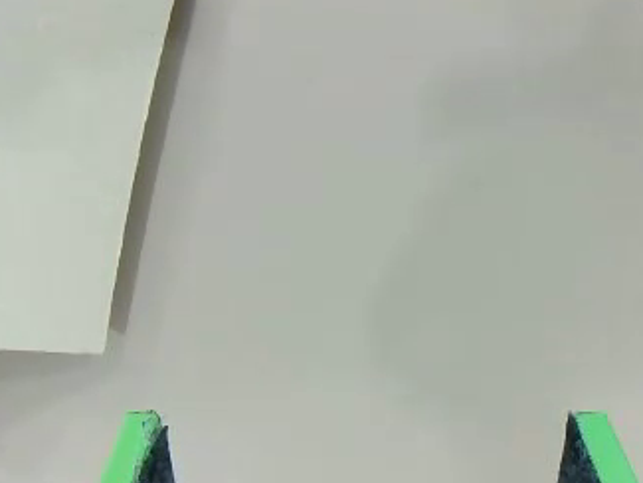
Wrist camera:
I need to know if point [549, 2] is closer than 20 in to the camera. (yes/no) yes
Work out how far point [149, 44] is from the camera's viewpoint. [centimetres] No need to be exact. 35 cm
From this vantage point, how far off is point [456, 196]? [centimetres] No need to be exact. 37 cm
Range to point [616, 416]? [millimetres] 379 mm
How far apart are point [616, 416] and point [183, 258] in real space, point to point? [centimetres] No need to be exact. 26 cm
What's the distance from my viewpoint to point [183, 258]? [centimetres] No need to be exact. 38 cm
